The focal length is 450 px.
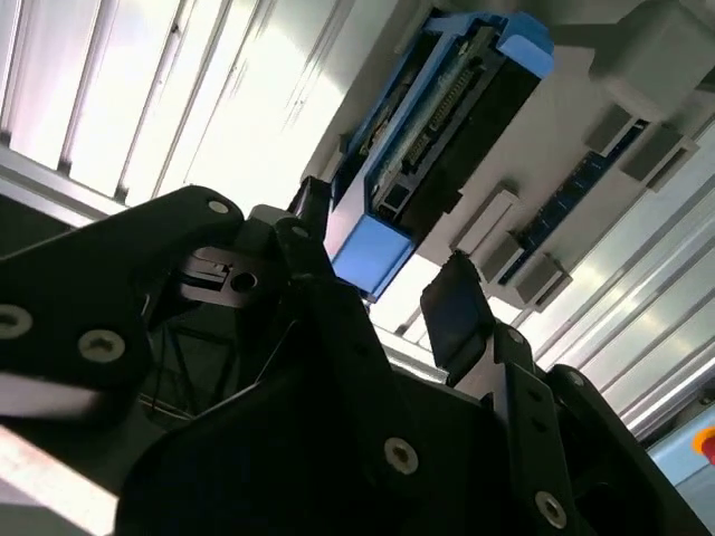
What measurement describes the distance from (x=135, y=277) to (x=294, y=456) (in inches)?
1.56

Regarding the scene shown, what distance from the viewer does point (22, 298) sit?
0.199ft

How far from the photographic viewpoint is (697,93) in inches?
10.86

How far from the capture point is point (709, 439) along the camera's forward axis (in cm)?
38.6

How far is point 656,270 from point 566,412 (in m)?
0.31

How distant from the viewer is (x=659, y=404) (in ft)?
1.37

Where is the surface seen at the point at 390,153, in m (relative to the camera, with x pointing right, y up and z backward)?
(0.013, 0.042, -0.167)

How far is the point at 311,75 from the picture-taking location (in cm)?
27.6

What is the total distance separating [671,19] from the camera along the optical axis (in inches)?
5.28

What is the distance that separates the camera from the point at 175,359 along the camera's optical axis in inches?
47.52

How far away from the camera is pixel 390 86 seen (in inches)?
9.85

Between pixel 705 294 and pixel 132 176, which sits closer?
pixel 132 176

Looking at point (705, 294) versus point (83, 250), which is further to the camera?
point (705, 294)

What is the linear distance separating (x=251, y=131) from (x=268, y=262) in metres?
0.21

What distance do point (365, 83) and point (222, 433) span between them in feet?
0.84

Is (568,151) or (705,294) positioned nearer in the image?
(568,151)

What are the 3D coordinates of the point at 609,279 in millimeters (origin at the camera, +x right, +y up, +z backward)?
(203, -11, -352)

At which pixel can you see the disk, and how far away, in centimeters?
(372, 255), 15.8 centimeters
